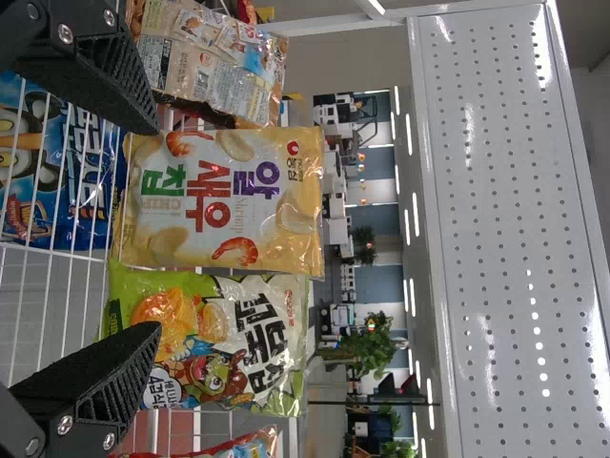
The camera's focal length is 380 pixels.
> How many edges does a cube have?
A cube has twelve edges.
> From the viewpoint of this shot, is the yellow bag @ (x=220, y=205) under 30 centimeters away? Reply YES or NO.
NO
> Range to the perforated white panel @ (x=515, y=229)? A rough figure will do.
43 centimeters
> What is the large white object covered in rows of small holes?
It is a perforated metal panel.
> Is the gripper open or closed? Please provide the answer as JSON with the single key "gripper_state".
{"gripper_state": "open"}
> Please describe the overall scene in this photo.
The photo, which appears rotated sideways, shows several colourful snack bags with Korean lettering beside a white wire rack. Two black gripper fingers extend into view from the left, and a white panel with many small holes stands on the right. In the background is an indoor space with green plants, blue and white surfaces, and bright strip lights.
